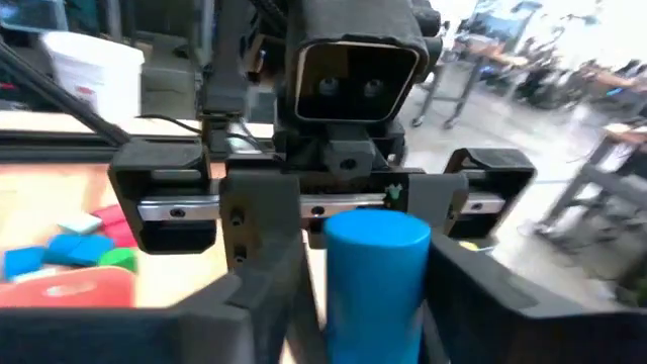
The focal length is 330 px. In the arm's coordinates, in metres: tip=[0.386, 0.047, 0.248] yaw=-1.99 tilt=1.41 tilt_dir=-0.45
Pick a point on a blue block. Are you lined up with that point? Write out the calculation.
Blue block: pixel (95, 246)
Going straight down, the gripper lands at: (358, 238)
Offset right in the image ≈ -0.238 m
Offset up in the image ≈ 0.195 m, ignoring height (the point only appears below the landing spot because of the viewpoint)
Image right, in the arm's axes = (cos(yaw), sin(yaw)) = (cos(-1.99), sin(-1.99)) = (-0.407, -0.913)
Image up, in the arm's axes = (-sin(yaw), cos(yaw)) = (0.913, -0.407)
Move = offset right × image right + offset up × image up = -0.238 × (-0.407, -0.913) + 0.195 × (0.913, -0.407) = (0.275, 0.138) m
Goal = tip + move = (0.386, 0.047) + (0.275, 0.138) = (0.661, 0.185) m
Distance to move = √(0.275² + 0.138²) = 0.308 m
Lined up (within 0.02 m)? 0.308 ≥ 0.02, so no
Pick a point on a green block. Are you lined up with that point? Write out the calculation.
Green block: pixel (119, 257)
Going straight down, the gripper lands at: (358, 238)
Offset right in the image ≈ -0.204 m
Offset up in the image ≈ 0.181 m, ignoring height (the point only appears below the landing spot because of the viewpoint)
Image right, in the arm's axes = (cos(yaw), sin(yaw)) = (cos(-1.99), sin(-1.99)) = (-0.407, -0.913)
Image up, in the arm's axes = (-sin(yaw), cos(yaw)) = (0.913, -0.407)
Move = offset right × image right + offset up × image up = -0.204 × (-0.407, -0.913) + 0.181 × (0.913, -0.407) = (0.248, 0.113) m
Goal = tip + move = (0.386, 0.047) + (0.248, 0.113) = (0.634, 0.160) m
Distance to move = √(0.248² + 0.113²) = 0.273 m
Lined up (within 0.02 m)? 0.273 ≥ 0.02, so no
